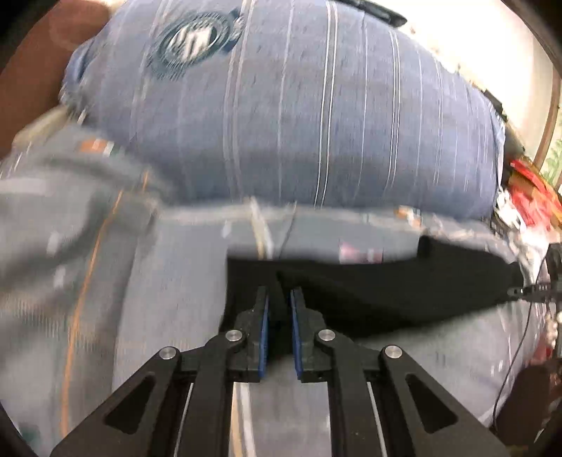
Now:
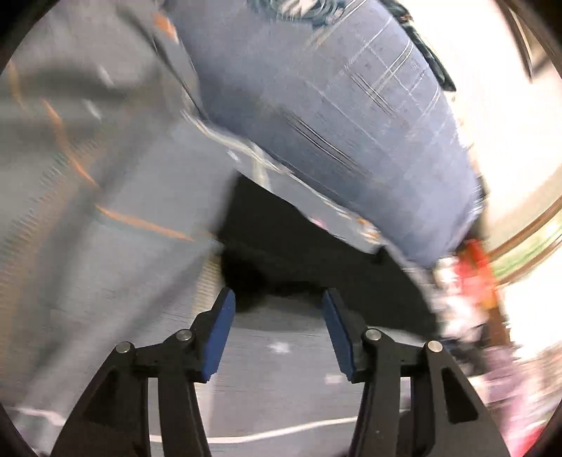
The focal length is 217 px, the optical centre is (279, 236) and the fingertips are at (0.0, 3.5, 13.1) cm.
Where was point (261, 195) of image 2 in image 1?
[263, 266]
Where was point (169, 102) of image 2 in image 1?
[137, 216]
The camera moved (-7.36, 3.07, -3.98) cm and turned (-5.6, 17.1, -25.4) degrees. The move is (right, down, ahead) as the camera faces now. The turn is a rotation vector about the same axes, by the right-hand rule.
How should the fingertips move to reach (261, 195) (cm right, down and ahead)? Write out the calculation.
In image 1: (263, 266)
Lens distortion: small
Without the rotation = (263, 266) rotated by (5.6, -17.1, 25.4) degrees = (189, 221)
Parallax in x = 189 - 261 = -72 px
Pixels from centre = 189 - 279 = -90 px
Depth = (focal length * move right - pixels from centre * move ahead) / parallax = (217 * (-7.36) - (-90) * (-3.98)) / (-72) = (-1597.12 - 358.2) / (-72) = -1955.32 / (-72) = 27.2 cm
Right of the camera = (x - centre x) * depth / focal length = (261 - 279) * 27.2 / 217 = -2.3 cm
Down from the camera = (y - centre y) * depth / focal length = (195 - 236) * 27.2 / 217 = -5.1 cm
From the fingertips = (right, down, depth) - fingertips = (-2.3, -5.1, 27.2) - (0.0, 3.5, 13.1) = (-2.3, -8.6, 14.1) cm
Would the fingertips close on that exact spot? no
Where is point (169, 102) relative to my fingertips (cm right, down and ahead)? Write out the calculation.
In image 1: (137, 216)
Lens distortion: significant, but it mostly cancels in the depth
Without the rotation = (137, 216) rotated by (5.6, -17.1, 25.4) degrees = (52, 89)
Parallax in x = 52 - 169 = -117 px
Pixels from centre = 52 - 279 = -227 px
Depth = (focal length * move right - pixels from centre * move ahead) / parallax = (217 * (-7.36) - (-227) * (-3.98)) / (-117) = (-1597.12 - 903.46) / (-117) = -2500.58 / (-117) = 21.4 cm
Right of the camera ~ -14.2 cm
Down from the camera ~ -17.3 cm
From the fingertips = (right, down, depth) - fingertips = (-14.2, -17.3, 21.4) - (0.0, 3.5, 13.1) = (-14.2, -20.8, 8.3) cm
Would the fingertips close on that exact spot? no
